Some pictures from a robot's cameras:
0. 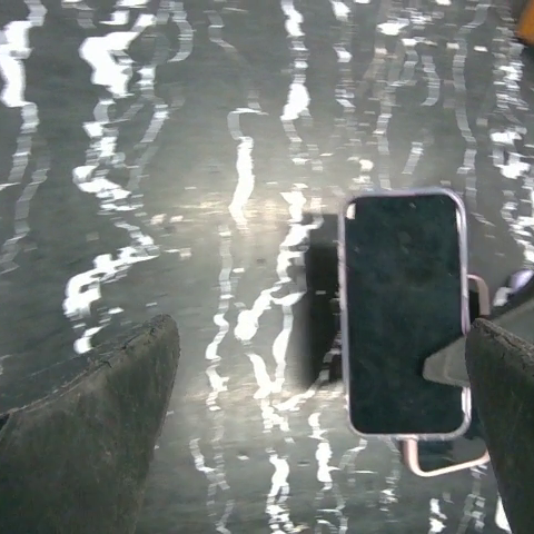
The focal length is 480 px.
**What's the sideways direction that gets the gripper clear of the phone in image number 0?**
Left

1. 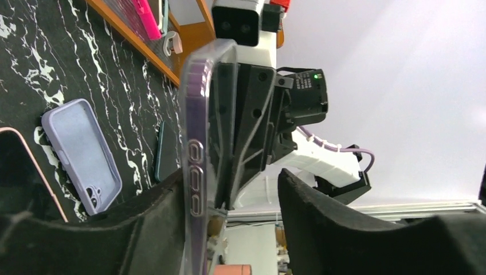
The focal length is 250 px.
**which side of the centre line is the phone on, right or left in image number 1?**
Left

